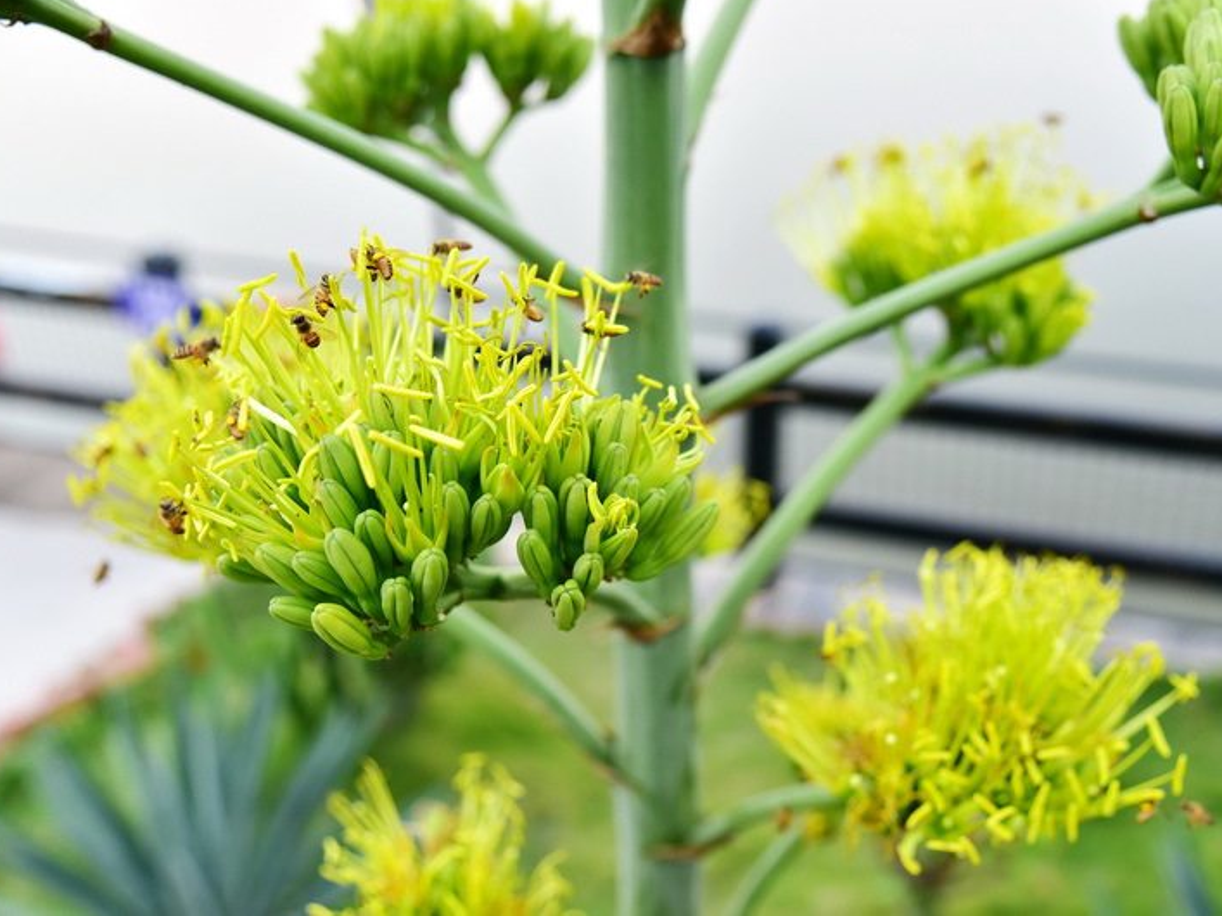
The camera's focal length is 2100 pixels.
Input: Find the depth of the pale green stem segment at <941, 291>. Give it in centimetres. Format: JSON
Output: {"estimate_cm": 90.8}
